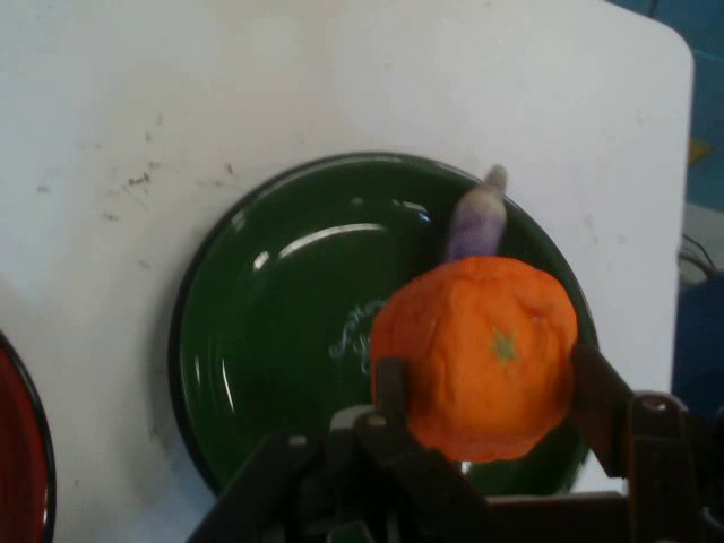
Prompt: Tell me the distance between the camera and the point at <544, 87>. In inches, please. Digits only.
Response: 18.5

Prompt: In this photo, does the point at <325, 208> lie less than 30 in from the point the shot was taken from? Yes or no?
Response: Yes

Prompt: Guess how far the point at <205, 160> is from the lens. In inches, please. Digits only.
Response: 15.4

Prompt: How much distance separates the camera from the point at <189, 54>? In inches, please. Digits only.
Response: 16.2

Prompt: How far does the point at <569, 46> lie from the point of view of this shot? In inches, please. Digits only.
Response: 19.2

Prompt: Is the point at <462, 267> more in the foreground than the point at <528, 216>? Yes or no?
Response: Yes

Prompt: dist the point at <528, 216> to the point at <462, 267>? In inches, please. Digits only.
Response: 8.8

